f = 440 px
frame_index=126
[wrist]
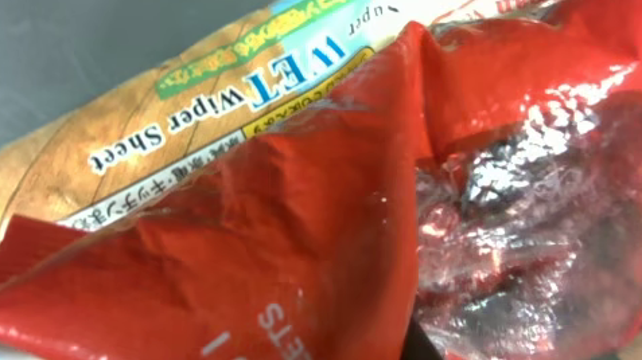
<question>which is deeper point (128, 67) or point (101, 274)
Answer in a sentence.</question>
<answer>Of point (128, 67) and point (101, 274), the one with the larger depth is point (128, 67).</answer>
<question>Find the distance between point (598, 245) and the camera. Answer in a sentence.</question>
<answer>Looking through the camera, point (598, 245) is about 125 mm away.</answer>
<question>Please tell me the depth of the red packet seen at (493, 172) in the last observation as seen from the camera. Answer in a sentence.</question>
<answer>The range from the camera to the red packet seen at (493, 172) in the last observation is 112 mm.</answer>
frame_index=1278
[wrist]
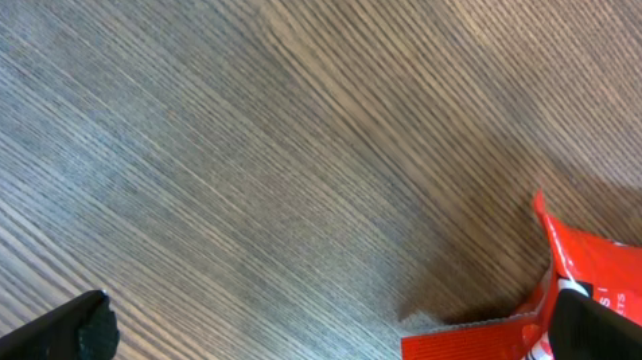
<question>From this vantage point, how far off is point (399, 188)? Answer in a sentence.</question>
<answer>The depth of point (399, 188) is 177 mm.</answer>
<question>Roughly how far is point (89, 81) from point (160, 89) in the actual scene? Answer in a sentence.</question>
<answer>A string stretched from point (89, 81) to point (160, 89) would measure 26 mm.</answer>
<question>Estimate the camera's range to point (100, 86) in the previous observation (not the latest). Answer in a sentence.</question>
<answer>Point (100, 86) in the previous observation (not the latest) appears at a camera distance of 126 mm.</answer>
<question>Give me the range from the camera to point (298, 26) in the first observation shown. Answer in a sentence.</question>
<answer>From the lens, point (298, 26) in the first observation shown is about 111 mm away.</answer>
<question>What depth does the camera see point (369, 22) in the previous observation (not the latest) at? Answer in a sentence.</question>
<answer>From where the picture was taken, point (369, 22) in the previous observation (not the latest) is about 114 mm away.</answer>
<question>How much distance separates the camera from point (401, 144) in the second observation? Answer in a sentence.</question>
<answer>The range from the camera to point (401, 144) in the second observation is 170 mm.</answer>
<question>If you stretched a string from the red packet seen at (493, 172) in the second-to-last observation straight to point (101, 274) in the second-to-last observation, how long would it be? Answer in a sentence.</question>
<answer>From the red packet seen at (493, 172) in the second-to-last observation to point (101, 274) in the second-to-last observation it is 91 mm.</answer>
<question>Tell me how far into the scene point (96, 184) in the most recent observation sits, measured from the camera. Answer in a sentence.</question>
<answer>From the look of it, point (96, 184) in the most recent observation is 177 mm from the camera.</answer>
